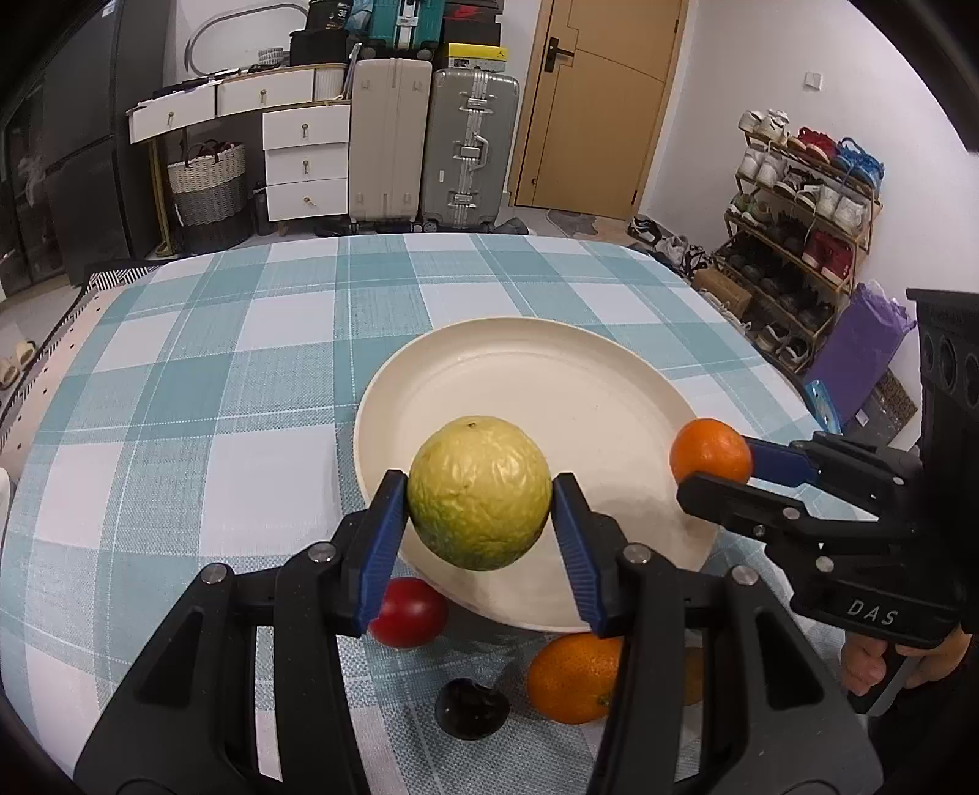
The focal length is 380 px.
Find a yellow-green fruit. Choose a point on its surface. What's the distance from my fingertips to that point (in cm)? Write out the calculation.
Where the fingertips would meet: at (478, 481), depth ≈ 13.1 cm
Yellow-green fruit: at (479, 493), depth ≈ 9.8 cm
Forward = object depth − fingertip depth = 9.8 − 13.1 = -3.3 cm
Right of the fingertips ≈ 0.0 cm
Down from the fingertips ≈ -0.5 cm
Distance = √(forward² + right² + down²) = √((-3.3)² + 0.0² + (-0.5)²) = 3.3 cm
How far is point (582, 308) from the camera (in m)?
0.333
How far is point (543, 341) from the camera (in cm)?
25.5
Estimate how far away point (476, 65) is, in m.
1.123
